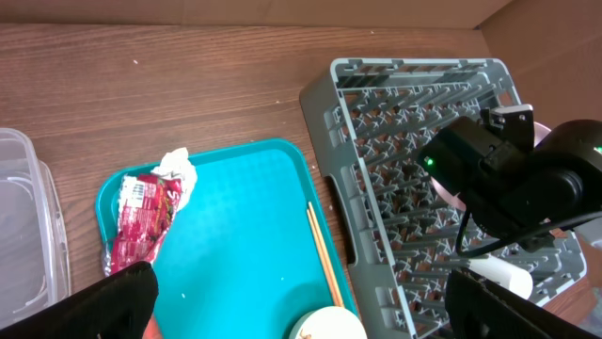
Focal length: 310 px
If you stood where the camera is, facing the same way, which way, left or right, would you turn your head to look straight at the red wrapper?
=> Left.
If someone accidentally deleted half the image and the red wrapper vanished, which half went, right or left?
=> Left.
